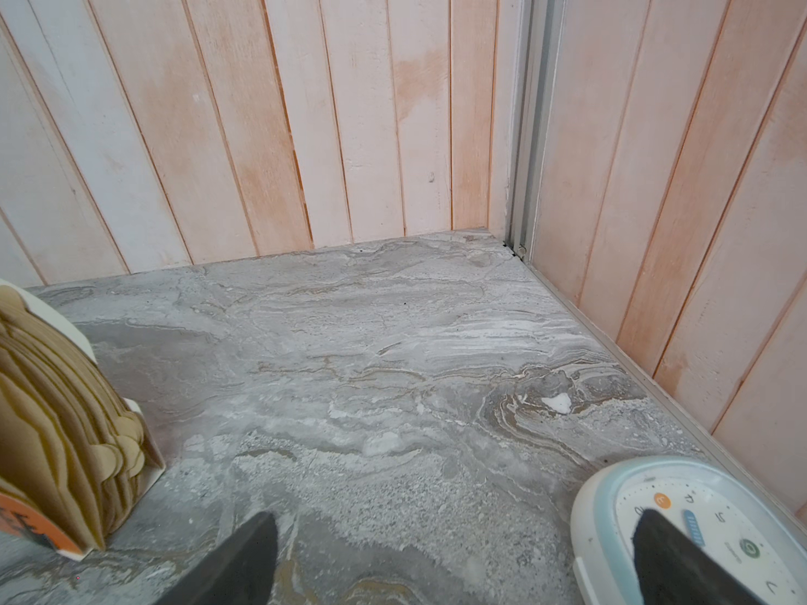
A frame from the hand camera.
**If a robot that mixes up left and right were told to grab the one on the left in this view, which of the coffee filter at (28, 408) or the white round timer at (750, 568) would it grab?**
the white round timer

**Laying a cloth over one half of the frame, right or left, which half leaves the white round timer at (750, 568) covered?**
right

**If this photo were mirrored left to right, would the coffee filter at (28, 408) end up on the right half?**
yes

